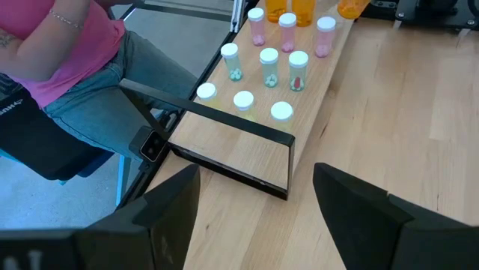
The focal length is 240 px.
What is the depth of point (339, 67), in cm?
45.4
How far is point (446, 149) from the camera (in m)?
0.347
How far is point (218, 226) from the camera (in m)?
0.354
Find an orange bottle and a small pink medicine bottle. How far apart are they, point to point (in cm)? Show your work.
Orange bottle: pixel (304, 16), depth ≈ 43.9 cm
Small pink medicine bottle: pixel (326, 22), depth ≈ 36.4 cm
Difference in the image plane ≈ 4.7 cm
Depth difference = 43.9 - 36.4 = 7.5 cm
Straight-line distance = √(difference in the image plane² + depth difference²) = √(4.7² + 7.5²) = 8.9 cm
